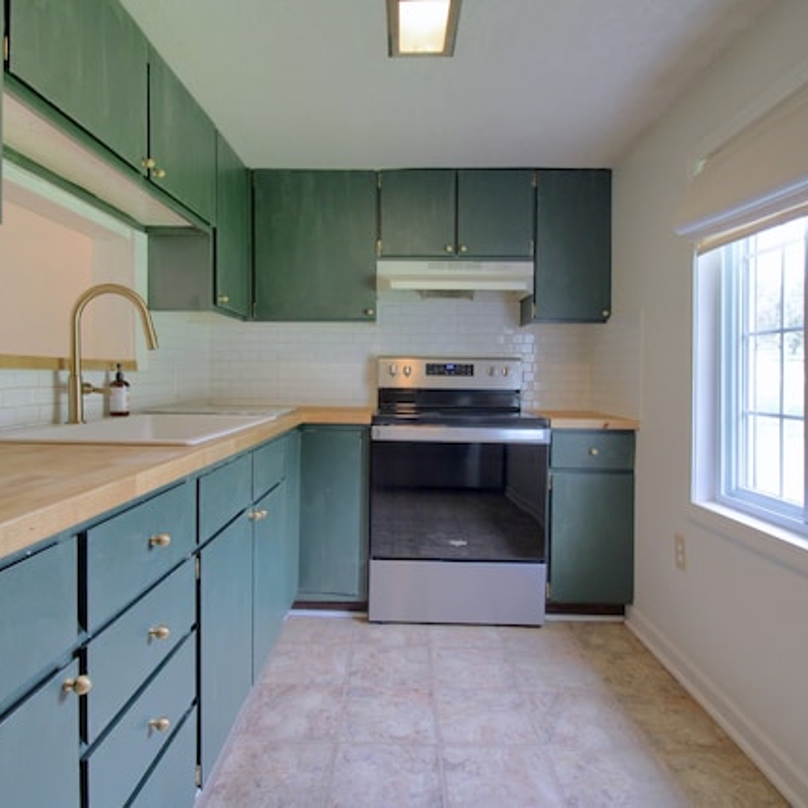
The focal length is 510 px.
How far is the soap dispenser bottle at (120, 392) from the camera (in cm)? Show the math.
Edge pixels: (118, 363), (119, 415)
True size ≈ 18.8 cm
Size in pixels = √((119 - 118)² + (415 - 363)²) = 52 px
Distance from the camera = focal length × true size / size in pixels = 510 × 18.8 / 52 = 184.4 cm
